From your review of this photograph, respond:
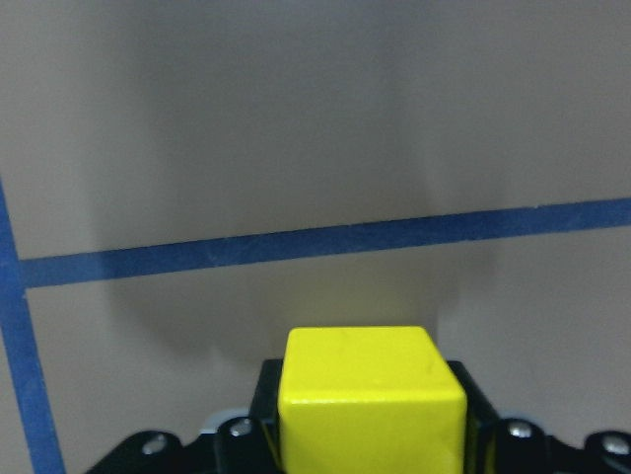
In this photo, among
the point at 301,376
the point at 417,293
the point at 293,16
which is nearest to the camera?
the point at 301,376

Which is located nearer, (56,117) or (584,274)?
(56,117)

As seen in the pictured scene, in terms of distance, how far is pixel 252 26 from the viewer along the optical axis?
0.531 feet

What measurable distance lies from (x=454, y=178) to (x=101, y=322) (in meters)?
0.147

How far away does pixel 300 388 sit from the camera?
0.126 metres

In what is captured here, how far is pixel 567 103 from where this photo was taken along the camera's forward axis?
0.173 metres

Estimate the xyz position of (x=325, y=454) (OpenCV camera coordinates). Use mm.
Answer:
(1, 59, 125)

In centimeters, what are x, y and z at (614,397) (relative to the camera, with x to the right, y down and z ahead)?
(12.6, 7.0, 19.8)

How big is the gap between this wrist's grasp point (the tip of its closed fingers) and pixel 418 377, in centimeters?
3.2

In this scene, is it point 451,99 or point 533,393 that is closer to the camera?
point 451,99

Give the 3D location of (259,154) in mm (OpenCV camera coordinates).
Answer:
(-24, -30, 171)

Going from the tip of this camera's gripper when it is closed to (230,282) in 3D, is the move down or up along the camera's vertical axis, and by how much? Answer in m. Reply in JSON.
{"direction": "up", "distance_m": 0.020}

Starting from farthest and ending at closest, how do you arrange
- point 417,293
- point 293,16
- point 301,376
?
point 417,293 > point 293,16 > point 301,376

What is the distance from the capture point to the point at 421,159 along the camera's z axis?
0.174m

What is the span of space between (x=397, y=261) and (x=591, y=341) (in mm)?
90

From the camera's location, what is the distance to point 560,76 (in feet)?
0.562

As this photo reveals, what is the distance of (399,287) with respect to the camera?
184 mm

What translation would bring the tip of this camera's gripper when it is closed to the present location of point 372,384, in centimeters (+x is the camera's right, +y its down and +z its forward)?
(0.2, 0.2, -3.2)

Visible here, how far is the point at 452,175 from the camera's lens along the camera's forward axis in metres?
0.176

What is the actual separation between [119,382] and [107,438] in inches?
1.03

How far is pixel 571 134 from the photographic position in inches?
6.91

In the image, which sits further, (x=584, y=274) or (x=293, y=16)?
(x=584, y=274)

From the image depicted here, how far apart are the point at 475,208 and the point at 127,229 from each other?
0.133 meters

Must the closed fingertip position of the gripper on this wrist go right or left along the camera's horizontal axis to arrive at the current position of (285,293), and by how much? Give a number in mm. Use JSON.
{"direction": "left", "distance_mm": 26}

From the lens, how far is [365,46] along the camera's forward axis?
165 mm

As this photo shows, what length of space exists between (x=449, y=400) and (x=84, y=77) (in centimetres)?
15.9

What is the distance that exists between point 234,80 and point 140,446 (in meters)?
0.121
